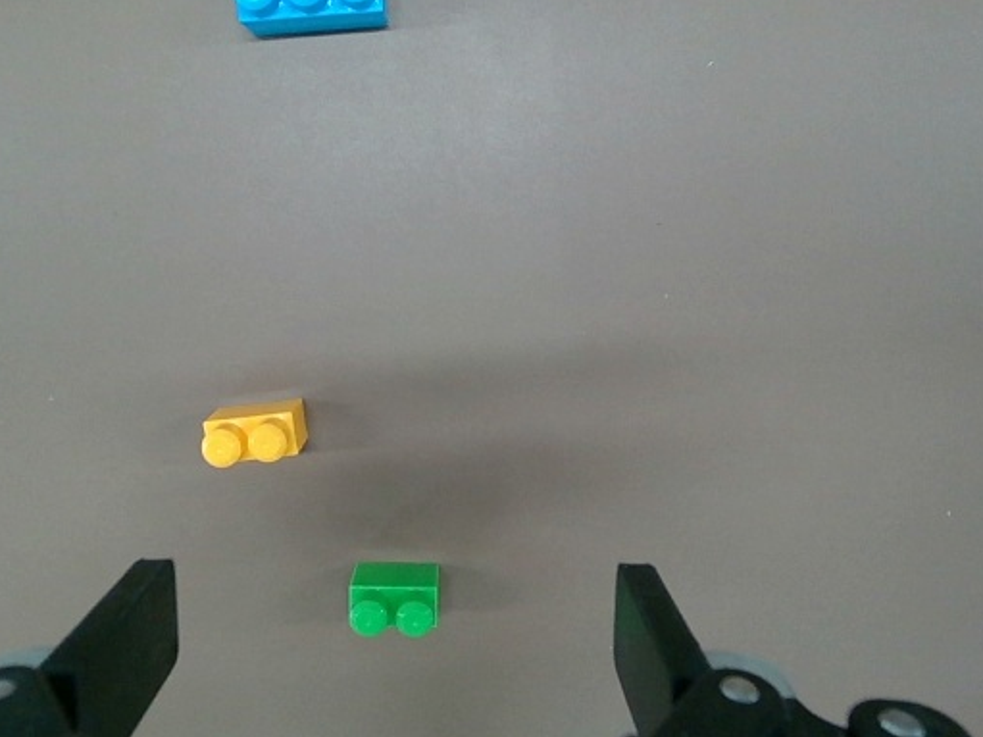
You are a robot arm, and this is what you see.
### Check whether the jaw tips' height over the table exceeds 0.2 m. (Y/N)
Y.

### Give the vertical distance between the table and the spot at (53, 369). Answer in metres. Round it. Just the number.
0.00

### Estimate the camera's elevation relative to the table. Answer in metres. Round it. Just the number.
0.53

